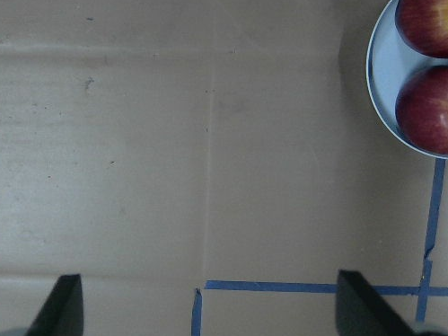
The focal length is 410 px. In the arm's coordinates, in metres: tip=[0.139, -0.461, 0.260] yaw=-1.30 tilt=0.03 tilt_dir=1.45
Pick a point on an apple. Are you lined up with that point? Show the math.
Apple: pixel (428, 11)
Spot straight below the gripper: (196, 169)
Error right in the picture ≈ 0.185 m
Error up in the picture ≈ 0.138 m
Picture right, in the arm's axes = (cos(yaw), sin(yaw)) = (cos(-1.30), sin(-1.30)) = (0.267, -0.964)
Picture up, in the arm's axes = (-sin(yaw), cos(yaw)) = (0.964, 0.267)
Move = error right × picture right + error up × picture up = 0.185 × (0.267, -0.964) + 0.138 × (0.964, 0.267) = (0.182, -0.141) m
Target = tip + move = (0.139, -0.461) + (0.182, -0.141) = (0.321, -0.602) m
Length of the move = √(0.182² + (-0.141)²) = 0.230 m
Lined up (within 0.02 m)? 0.230 ≥ 0.02, so no
